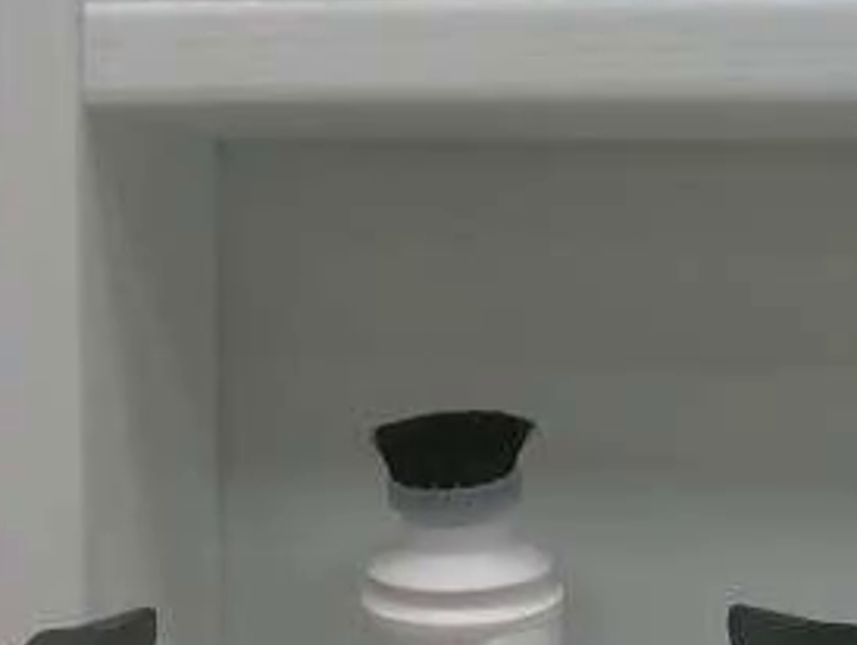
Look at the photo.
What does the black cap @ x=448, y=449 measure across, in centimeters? Probably around 1.5 centimeters.
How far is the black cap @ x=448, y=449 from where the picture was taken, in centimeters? Close to 23.2 centimeters.
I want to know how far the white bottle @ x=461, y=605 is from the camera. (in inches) 8.9 inches, roughly.
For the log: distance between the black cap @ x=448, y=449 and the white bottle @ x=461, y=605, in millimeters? Just about 29 millimeters.
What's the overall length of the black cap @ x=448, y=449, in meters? Looks like 0.027 meters.
